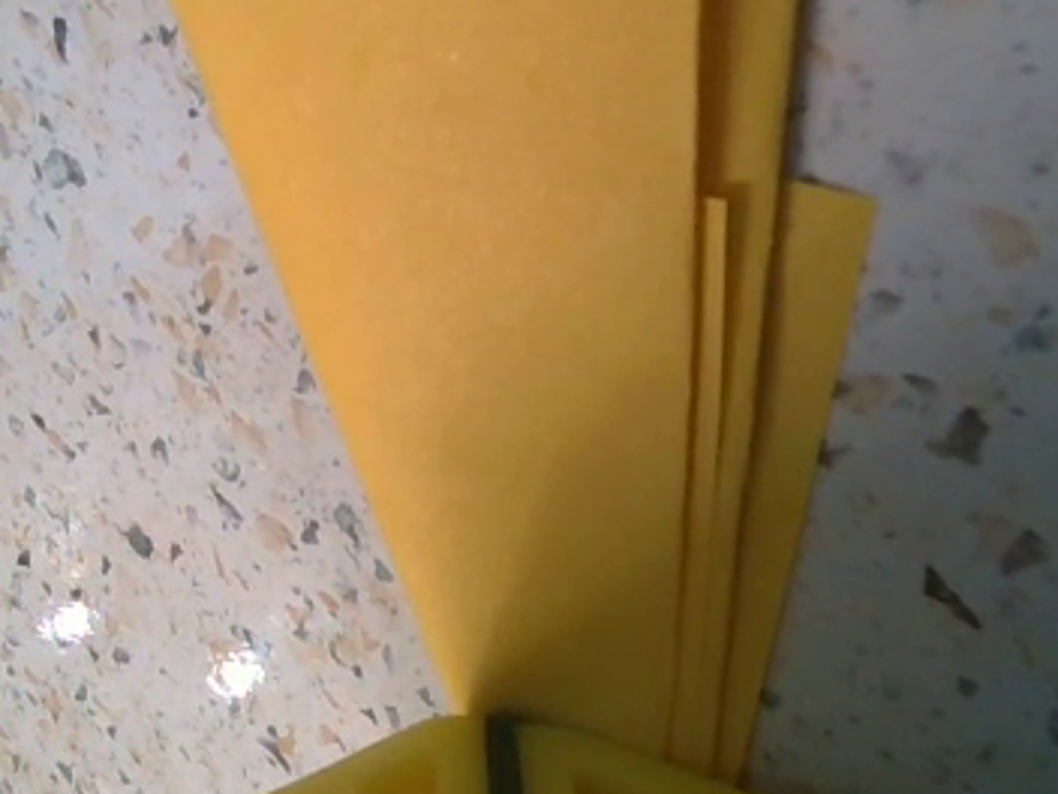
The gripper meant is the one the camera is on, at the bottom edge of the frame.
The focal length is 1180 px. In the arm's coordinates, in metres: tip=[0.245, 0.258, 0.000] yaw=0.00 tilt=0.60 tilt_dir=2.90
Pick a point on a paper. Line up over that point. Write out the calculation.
Paper: at (494, 64)
Spot straight below the gripper: (520, 778)
Offset right in the picture ≈ 0.002 m
Offset up in the picture ≈ 0.055 m
Picture right, in the arm's axes = (cos(yaw), sin(yaw)) = (cos(0.00), sin(0.00)) = (1.000, 0.000)
Picture up, in the arm's axes = (-sin(yaw), cos(yaw)) = (0.000, 1.000)
Move = offset right × picture right + offset up × picture up = 0.002 × (1.000, 0.000) + 0.055 × (0.000, 1.000) = (0.002, 0.055) m
Goal = tip + move = (0.245, 0.258) + (0.002, 0.055) = (0.247, 0.313) m
Length of the move = √(0.002² + 0.055²) = 0.055 m
Lined up before the move (within 0.02 m)? 0.055 ≥ 0.02, so no
